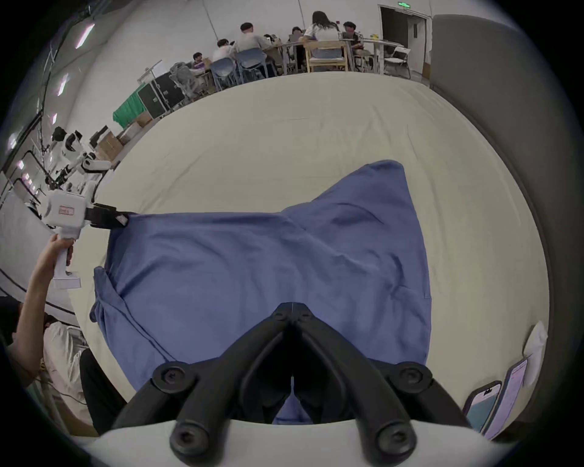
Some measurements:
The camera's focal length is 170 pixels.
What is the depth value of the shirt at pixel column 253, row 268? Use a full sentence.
The shirt at pixel column 253, row 268 lies at roughly 205 millimeters from the camera.
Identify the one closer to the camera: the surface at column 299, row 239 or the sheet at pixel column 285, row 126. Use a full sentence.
Comparing the surface at column 299, row 239 with the sheet at pixel column 285, row 126, the nearer to the camera is the surface at column 299, row 239.
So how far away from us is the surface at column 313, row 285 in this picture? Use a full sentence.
The estimated depth of the surface at column 313, row 285 from the camera is 184 millimeters.
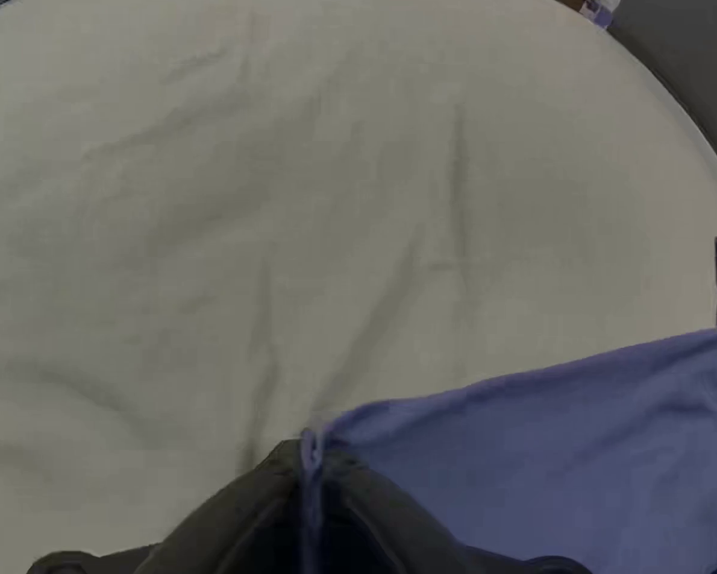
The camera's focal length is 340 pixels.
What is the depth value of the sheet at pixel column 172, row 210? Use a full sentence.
The sheet at pixel column 172, row 210 lies at roughly 170 millimeters from the camera.
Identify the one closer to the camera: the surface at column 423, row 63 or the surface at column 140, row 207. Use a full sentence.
Comparing the surface at column 423, row 63 with the surface at column 140, row 207, the nearer to the camera is the surface at column 140, row 207.
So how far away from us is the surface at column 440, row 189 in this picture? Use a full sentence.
The estimated depth of the surface at column 440, row 189 from the camera is 211 millimeters.
